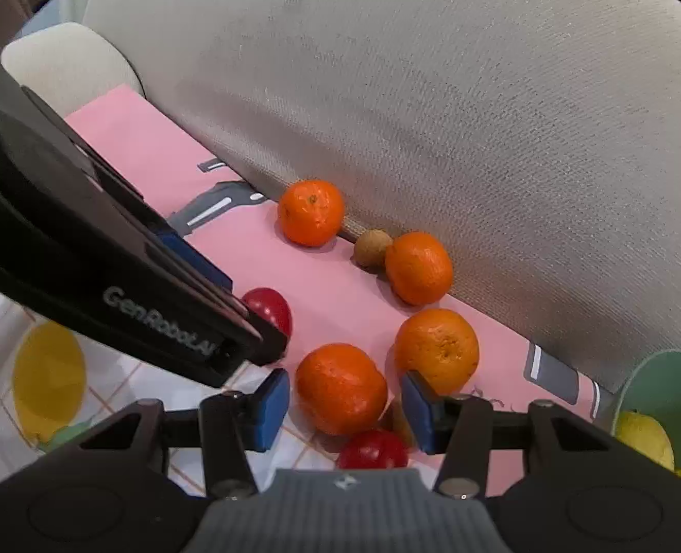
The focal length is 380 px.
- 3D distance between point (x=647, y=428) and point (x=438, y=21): 27 cm
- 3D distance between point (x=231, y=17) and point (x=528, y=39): 23 cm
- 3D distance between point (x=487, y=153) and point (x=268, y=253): 16 cm
